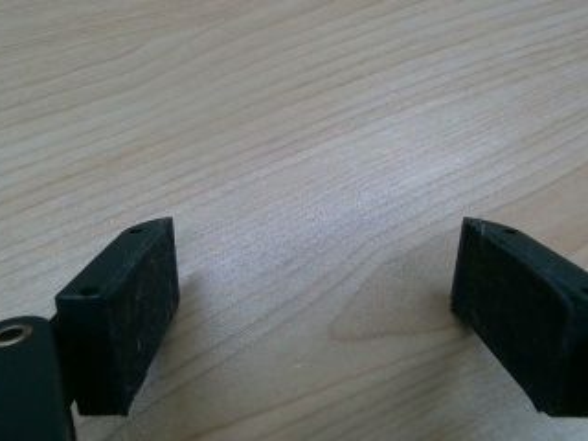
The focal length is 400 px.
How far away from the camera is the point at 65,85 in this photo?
0.143m

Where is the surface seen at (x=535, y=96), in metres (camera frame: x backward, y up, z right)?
(-0.146, 0.044, 0.086)

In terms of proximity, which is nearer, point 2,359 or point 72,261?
point 2,359

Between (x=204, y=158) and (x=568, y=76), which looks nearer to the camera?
(x=204, y=158)

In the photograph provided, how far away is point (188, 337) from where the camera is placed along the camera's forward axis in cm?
10.1

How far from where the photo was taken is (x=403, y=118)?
0.456 ft

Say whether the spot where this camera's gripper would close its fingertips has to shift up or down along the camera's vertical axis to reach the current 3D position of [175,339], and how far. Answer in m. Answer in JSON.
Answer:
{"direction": "down", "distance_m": 0.023}

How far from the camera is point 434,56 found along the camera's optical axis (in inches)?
6.10

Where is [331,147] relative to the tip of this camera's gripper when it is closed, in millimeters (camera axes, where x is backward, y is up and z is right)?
(-18, 31, 8)

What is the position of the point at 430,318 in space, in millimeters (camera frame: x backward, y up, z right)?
(-106, -26, 36)

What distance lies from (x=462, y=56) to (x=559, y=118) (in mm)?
41

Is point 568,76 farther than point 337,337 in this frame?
Yes

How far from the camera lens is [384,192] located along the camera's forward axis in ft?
0.408

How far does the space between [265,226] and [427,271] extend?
47mm

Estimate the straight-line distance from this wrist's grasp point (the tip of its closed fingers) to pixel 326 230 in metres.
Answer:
0.008

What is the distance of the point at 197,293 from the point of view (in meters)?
0.107

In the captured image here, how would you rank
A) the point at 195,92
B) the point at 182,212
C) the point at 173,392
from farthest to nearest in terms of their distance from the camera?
the point at 195,92, the point at 182,212, the point at 173,392

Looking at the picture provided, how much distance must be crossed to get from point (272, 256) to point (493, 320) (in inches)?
2.24

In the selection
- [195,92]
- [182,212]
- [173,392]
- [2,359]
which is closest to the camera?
[2,359]

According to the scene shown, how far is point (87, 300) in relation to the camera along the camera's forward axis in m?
0.061

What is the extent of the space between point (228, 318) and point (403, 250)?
0.052 m

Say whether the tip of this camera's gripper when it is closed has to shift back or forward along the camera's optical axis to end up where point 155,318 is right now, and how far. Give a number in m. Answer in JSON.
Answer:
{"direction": "back", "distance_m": 0.034}

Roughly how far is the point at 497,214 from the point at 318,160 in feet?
0.184

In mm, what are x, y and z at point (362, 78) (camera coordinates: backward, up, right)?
(-148, 53, 25)

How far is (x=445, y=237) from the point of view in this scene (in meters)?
0.117

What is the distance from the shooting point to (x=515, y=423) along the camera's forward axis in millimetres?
94
